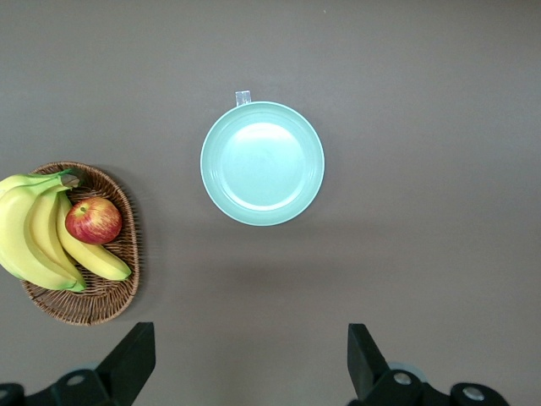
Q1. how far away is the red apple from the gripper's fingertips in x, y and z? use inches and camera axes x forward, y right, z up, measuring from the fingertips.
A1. (13.0, -10.2, 1.7)

